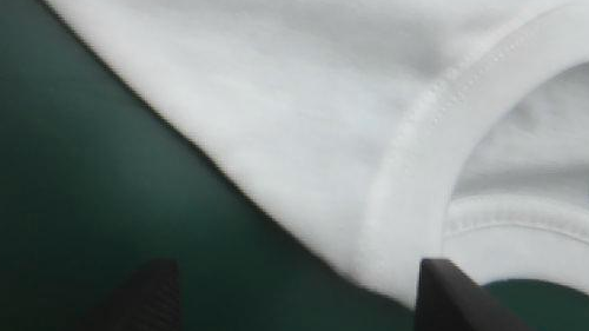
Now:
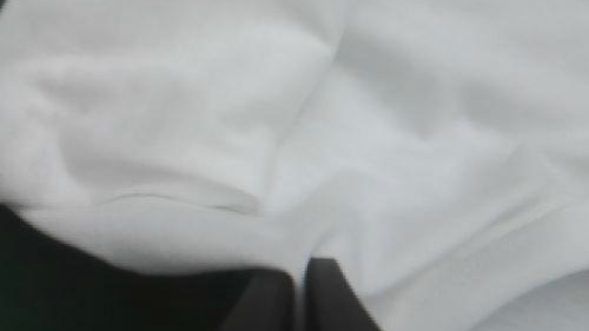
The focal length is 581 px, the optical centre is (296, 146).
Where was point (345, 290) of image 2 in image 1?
on the gripper
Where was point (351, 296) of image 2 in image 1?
on the gripper
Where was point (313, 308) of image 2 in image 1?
on the gripper
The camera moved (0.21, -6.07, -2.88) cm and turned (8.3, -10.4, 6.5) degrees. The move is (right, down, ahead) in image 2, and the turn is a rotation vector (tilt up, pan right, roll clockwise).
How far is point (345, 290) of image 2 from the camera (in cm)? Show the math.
Match in image 1: it moves with the camera, so can't triangulate
Depth by eye ≈ 10.1 cm
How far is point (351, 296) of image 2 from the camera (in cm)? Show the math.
Match in image 1: it moves with the camera, so can't triangulate
Depth by eye ≈ 9.8 cm
